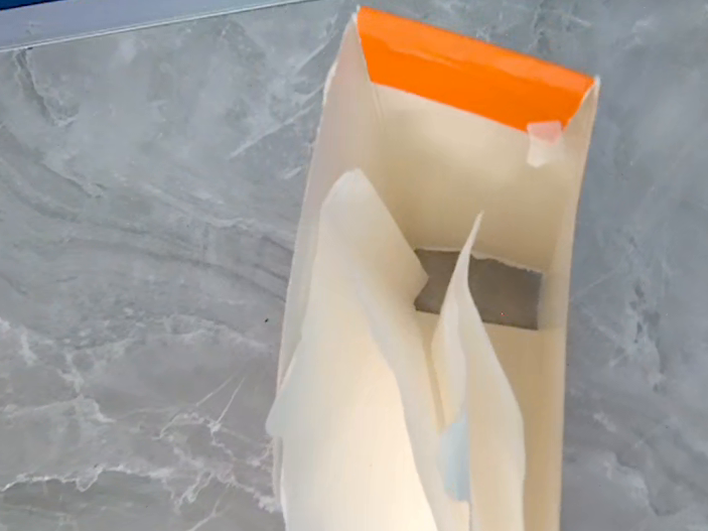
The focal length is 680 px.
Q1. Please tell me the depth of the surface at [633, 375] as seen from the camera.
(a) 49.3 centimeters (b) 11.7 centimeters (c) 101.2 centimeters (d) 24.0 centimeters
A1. d

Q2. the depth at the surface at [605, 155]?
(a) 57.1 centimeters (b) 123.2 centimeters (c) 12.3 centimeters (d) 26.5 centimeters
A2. d

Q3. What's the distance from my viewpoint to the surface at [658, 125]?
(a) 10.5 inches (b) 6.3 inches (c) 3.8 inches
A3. a

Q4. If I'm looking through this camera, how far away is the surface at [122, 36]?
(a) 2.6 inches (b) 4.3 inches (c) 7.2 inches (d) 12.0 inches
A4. d

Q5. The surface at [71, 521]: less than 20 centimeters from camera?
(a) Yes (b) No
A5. b

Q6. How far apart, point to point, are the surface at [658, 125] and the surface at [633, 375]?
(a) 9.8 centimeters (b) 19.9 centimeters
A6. a

